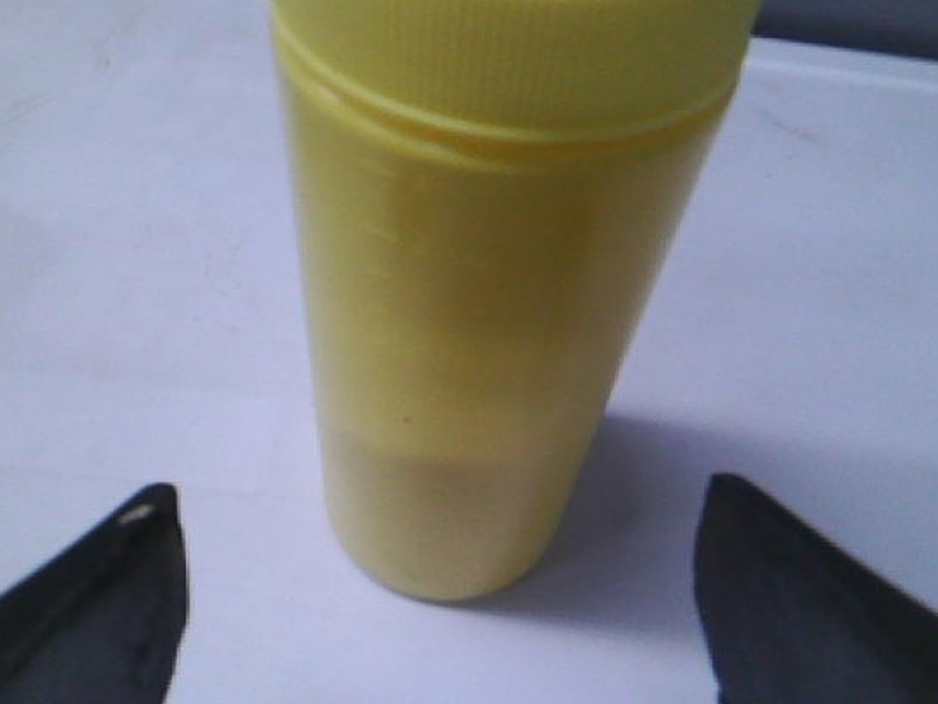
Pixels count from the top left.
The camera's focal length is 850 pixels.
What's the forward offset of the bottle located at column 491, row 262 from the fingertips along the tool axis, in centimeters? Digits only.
1.3
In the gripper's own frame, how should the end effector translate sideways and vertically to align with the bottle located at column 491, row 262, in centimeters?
0.4 to the right, 3.6 up
